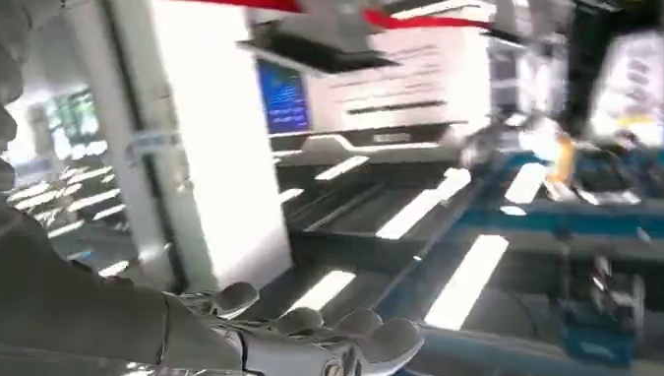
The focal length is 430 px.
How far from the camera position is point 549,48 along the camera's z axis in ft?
5.59

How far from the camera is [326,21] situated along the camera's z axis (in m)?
1.17

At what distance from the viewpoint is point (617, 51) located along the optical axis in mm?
1610

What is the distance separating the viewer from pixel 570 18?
1697mm

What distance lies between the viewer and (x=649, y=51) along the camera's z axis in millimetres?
1606

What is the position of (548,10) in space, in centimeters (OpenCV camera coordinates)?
(81.9, -67.4, 169.7)

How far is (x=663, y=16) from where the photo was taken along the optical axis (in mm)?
1685

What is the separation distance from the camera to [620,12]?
66.13 inches

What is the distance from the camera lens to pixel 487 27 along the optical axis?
2984 mm

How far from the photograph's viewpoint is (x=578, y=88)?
1.74 metres
